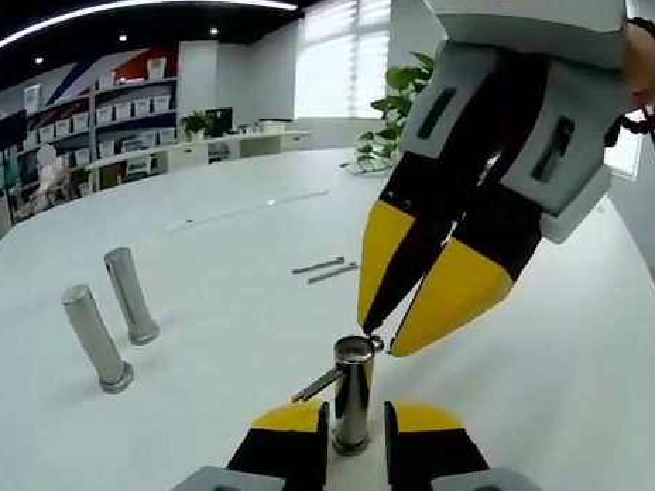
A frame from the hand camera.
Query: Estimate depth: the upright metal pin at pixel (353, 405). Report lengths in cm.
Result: Roughly 10 centimetres from the viewpoint.
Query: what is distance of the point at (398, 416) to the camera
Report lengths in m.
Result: Looks like 0.08 metres.
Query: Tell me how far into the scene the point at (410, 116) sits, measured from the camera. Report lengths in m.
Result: Depth: 0.11 metres.
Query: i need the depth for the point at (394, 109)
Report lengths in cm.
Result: Approximately 71 centimetres.
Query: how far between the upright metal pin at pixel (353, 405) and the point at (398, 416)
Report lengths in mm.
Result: Just about 20 millimetres.
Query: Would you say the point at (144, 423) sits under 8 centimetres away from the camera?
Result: no
